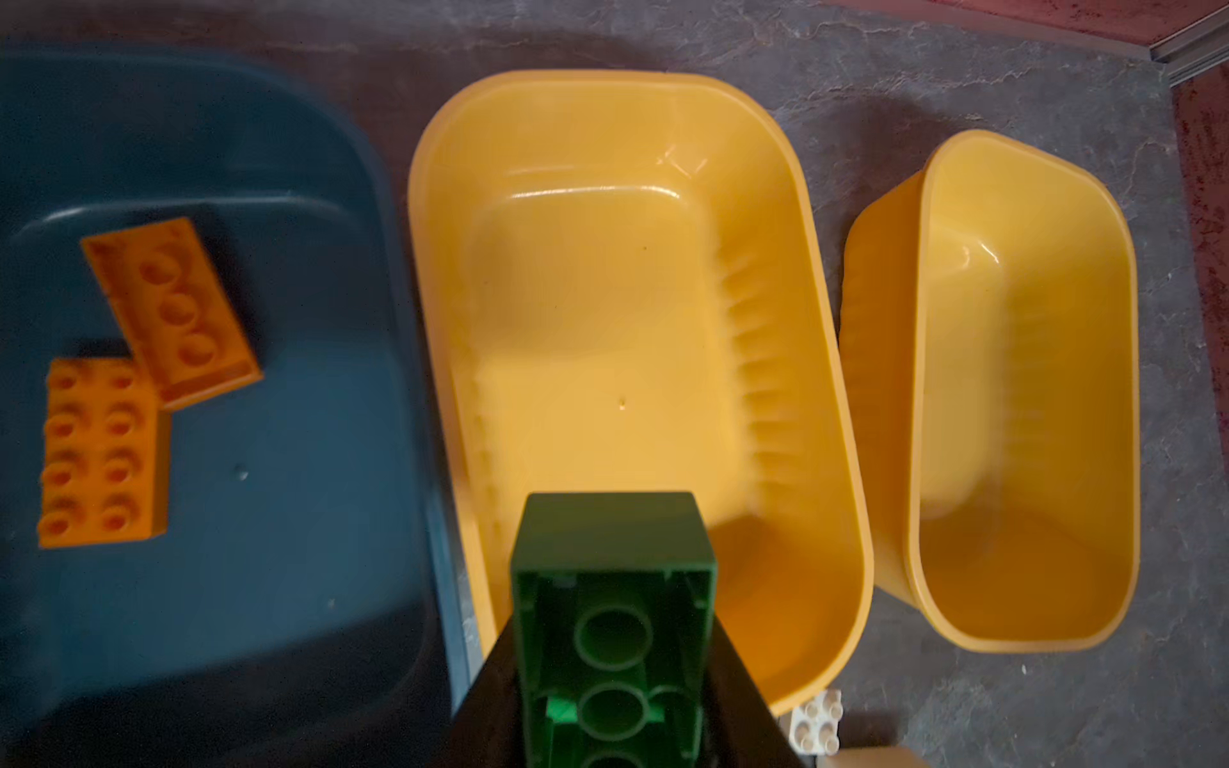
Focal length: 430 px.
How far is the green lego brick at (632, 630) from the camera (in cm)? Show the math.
Actual size ≈ 3.1 cm
Opposite edges: (514, 630), (710, 630)
Apparent size = 710 − 514 = 196 px
Distance from the camera = focal length × actual size / apparent size = 430 × 3.1 / 196 = 6.8 cm
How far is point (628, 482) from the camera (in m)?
0.223
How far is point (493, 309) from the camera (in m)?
0.207
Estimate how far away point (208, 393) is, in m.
0.168
